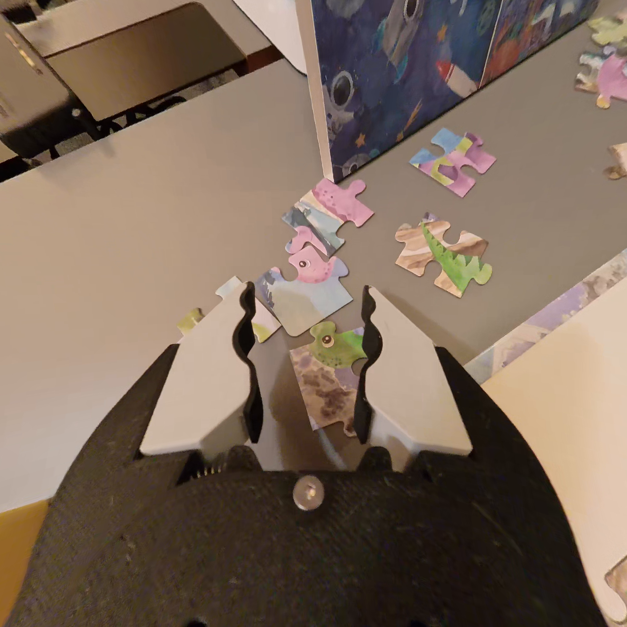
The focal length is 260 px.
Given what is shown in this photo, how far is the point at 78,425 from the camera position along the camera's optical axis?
0.144 m

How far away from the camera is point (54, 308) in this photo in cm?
16.3

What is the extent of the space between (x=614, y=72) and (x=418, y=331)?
0.315 m

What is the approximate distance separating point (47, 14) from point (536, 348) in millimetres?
489

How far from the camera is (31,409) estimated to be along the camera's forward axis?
14.6cm

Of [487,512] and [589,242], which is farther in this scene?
[589,242]

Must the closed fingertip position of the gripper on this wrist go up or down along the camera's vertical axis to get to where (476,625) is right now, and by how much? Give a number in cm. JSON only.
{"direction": "down", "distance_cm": 5.8}

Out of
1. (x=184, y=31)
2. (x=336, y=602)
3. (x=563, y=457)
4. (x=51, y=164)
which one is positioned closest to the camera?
(x=336, y=602)

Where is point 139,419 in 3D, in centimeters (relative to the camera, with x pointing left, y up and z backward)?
(4.5, -2.7, -6.7)

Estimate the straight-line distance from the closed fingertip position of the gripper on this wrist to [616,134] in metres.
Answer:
0.264

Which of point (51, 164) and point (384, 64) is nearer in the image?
point (384, 64)

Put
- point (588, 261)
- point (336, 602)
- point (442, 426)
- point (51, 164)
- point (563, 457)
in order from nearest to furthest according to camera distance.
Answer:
point (336, 602) → point (442, 426) → point (563, 457) → point (588, 261) → point (51, 164)

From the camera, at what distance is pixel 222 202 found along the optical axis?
185 mm

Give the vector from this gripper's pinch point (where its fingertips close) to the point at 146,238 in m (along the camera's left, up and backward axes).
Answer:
(0.112, 0.036, -0.025)

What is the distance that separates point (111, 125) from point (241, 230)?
6.11 inches

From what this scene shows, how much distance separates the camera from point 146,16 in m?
0.244

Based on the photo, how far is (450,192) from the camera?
186 mm

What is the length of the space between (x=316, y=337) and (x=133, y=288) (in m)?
0.120

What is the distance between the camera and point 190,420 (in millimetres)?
67

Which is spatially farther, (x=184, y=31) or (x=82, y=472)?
(x=184, y=31)

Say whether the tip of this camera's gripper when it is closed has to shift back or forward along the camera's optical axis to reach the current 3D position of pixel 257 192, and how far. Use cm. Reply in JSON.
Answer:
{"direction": "forward", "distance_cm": 3.5}

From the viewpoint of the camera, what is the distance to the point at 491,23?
0.177m

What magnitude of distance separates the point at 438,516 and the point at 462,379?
0.139 feet

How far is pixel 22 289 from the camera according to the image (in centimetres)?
16.7

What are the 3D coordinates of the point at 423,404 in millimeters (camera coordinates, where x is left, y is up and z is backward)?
(-30, -25, -72)

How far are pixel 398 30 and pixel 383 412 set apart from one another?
0.197 meters

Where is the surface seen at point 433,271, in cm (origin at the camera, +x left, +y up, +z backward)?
(-7.7, 2.7, -16.9)
